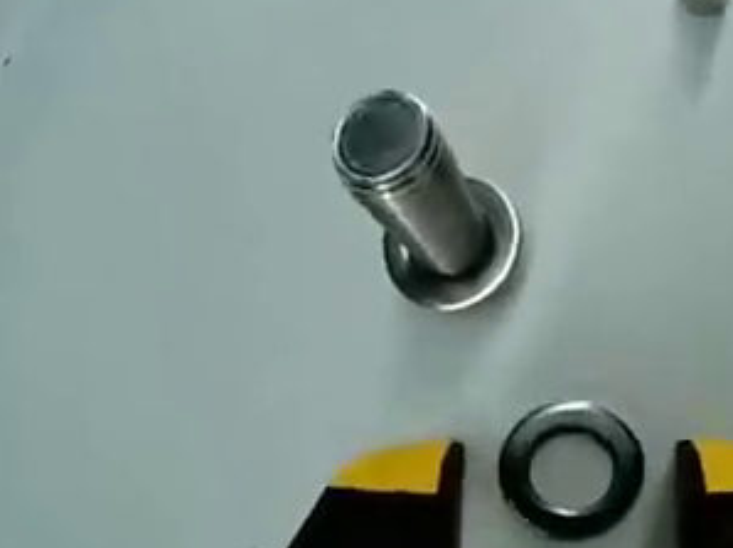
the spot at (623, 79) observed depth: 14 centimetres.
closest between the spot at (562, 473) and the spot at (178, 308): The spot at (562, 473).
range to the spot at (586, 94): 14 centimetres.
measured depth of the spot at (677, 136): 13 centimetres.
